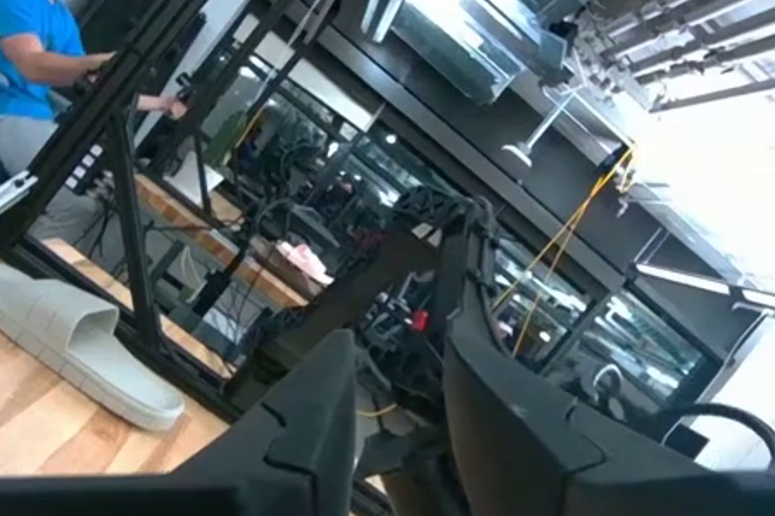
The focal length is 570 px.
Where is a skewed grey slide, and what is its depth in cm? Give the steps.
Pixel: (54, 318)
Edge pixels: (55, 372), (106, 302)
Span in pixels = sqrt((106 - 55)^2 + (372 - 302)^2) = 87 px
True span ≈ 8.4 cm
Distance = focal length * true span / span in pixels = 570 * 8.4 / 87 = 55.0 cm
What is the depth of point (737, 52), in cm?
274.1
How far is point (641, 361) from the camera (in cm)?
457.5
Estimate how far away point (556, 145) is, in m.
4.52
